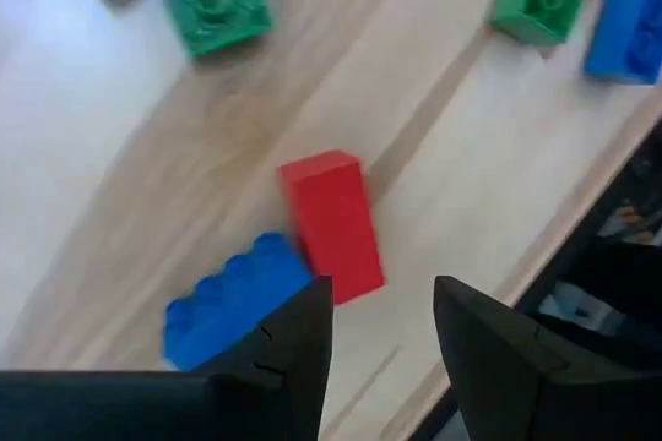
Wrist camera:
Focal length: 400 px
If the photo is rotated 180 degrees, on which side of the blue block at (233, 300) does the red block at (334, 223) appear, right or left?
Left

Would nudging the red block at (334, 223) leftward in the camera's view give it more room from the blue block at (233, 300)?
No

